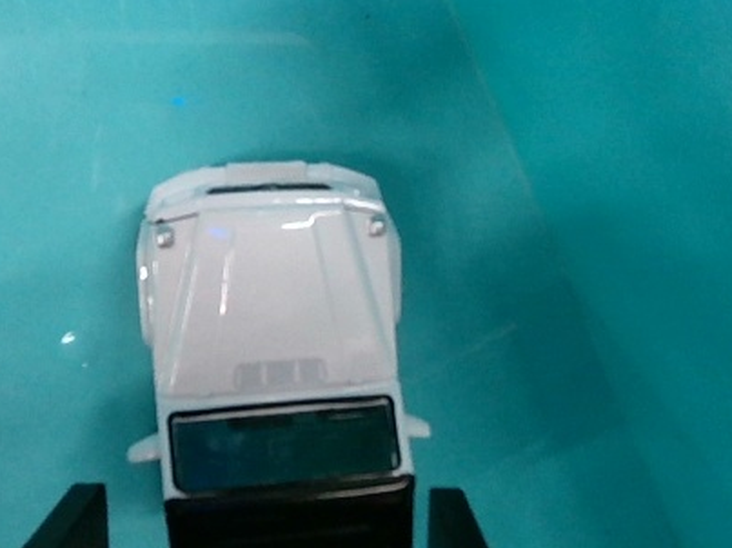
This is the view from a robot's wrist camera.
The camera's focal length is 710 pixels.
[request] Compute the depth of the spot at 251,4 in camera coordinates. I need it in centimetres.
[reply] ~14.7 cm
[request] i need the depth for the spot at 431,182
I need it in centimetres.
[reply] ~16.7 cm
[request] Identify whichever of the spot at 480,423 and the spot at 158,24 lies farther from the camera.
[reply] the spot at 480,423
